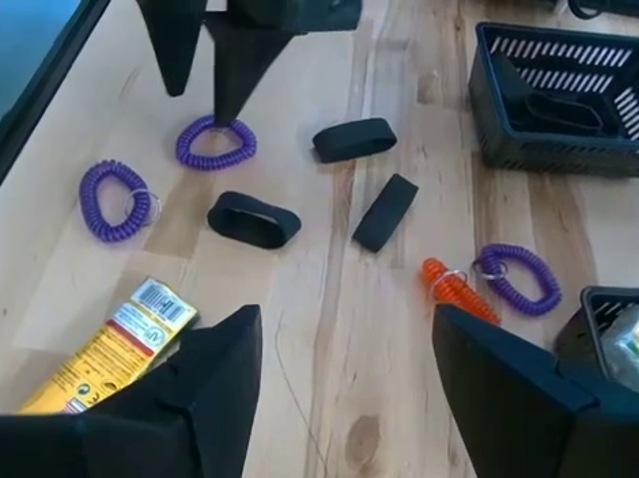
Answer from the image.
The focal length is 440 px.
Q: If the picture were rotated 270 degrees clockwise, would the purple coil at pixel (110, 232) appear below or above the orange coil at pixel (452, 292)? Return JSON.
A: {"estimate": "below"}
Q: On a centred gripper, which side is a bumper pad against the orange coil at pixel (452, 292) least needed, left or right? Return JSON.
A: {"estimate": "left"}
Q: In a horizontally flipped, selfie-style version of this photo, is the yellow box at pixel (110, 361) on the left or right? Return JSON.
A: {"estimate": "right"}
